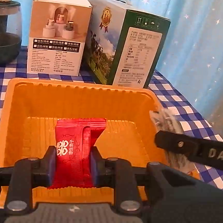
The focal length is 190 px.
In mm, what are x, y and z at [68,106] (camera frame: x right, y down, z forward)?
(-76, -10, 336)

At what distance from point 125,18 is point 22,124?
0.904 ft

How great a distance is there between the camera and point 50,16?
1.211 feet

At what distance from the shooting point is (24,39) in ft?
1.775

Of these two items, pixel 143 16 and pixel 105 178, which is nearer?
pixel 105 178

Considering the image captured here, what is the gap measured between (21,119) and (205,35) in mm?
812

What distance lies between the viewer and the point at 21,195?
0.204ft

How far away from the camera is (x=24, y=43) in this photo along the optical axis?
0.541m

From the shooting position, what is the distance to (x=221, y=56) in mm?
804

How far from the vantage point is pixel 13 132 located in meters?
0.238

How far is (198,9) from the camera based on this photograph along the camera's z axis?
2.206ft

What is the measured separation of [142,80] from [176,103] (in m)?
0.128

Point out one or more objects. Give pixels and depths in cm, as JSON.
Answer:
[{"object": "red snack packet", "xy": [76, 144], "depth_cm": 14.1}, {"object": "white humidifier box", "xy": [59, 32], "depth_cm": 39.9}, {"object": "orange plastic tray", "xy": [17, 105], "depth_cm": 27.6}]

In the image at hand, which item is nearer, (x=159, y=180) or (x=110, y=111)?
(x=159, y=180)

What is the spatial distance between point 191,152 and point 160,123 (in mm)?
76

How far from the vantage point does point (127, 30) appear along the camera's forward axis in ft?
1.205

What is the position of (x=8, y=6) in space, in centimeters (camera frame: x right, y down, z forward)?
(-23.3, -25.1, 35.9)

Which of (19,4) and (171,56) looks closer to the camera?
(19,4)
